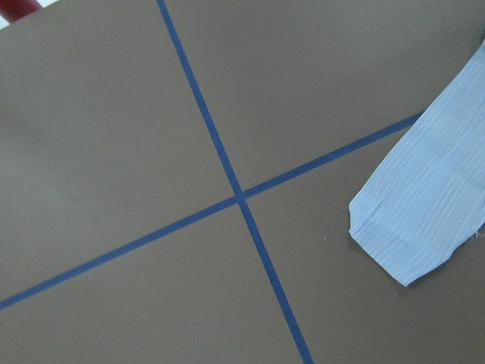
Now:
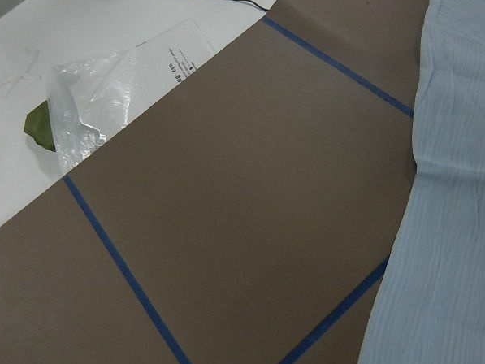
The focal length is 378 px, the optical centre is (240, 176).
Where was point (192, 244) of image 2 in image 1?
[249, 55]
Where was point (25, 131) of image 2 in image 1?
out of view
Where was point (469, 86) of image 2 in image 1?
out of view
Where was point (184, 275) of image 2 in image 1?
[235, 79]
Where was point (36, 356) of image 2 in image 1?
[92, 110]
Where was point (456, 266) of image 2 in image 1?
[482, 133]
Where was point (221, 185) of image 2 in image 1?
[290, 10]
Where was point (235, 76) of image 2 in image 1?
out of view
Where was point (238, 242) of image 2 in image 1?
[292, 64]
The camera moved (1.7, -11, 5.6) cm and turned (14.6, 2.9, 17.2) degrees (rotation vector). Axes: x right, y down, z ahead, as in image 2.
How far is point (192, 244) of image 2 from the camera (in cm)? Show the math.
Same point in image 1: (249, 55)
Lens distortion: small
Without the rotation = (249, 55) rotated by (-14.6, -2.9, -17.2) degrees = (209, 159)
Shift in y = 159 − 244 = -85 px
Pixels from centre = 159 − 176 = -17 px
Depth = (focal length × move down − pixels from centre × move ahead) ÷ shift = (378 × (-11) − (-17) × 5.6) ÷ (-85) = (-4158 − (-95.2)) ÷ (-85) = -4062.8 ÷ (-85) = 47.8 cm
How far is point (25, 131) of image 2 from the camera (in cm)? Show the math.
Same point in image 1: out of view, so can't triangulate
Depth by eye ≈ 73.4 cm
